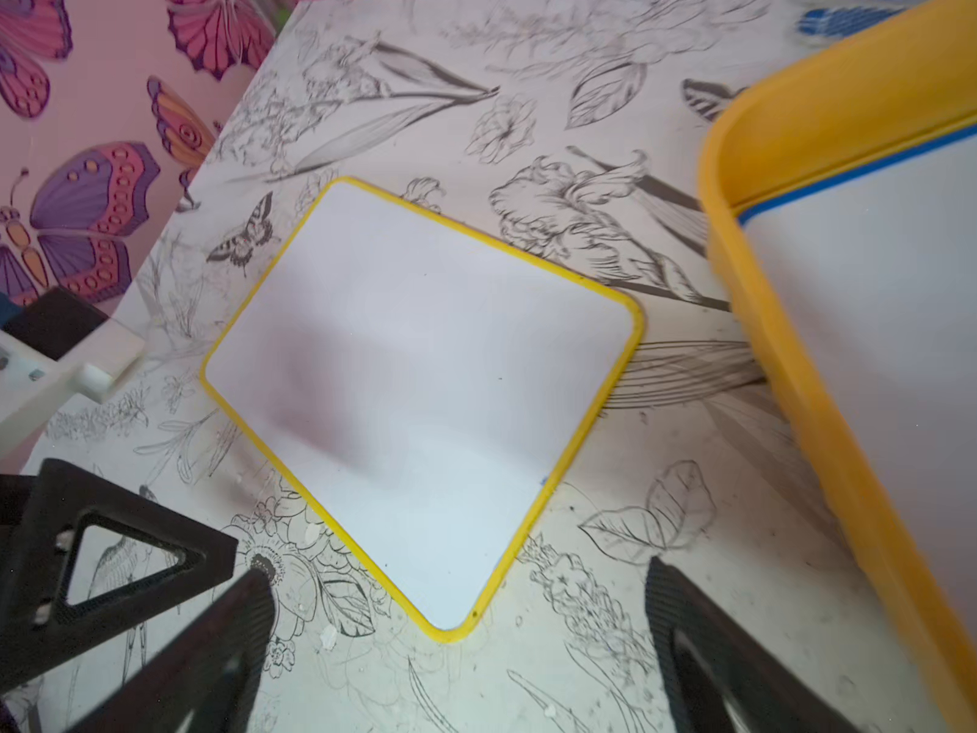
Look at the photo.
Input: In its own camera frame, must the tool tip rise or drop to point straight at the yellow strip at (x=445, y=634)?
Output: Down
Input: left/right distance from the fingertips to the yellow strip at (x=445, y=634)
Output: Left by 0.8 cm
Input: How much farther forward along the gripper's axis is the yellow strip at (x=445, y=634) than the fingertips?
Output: 7.6 cm
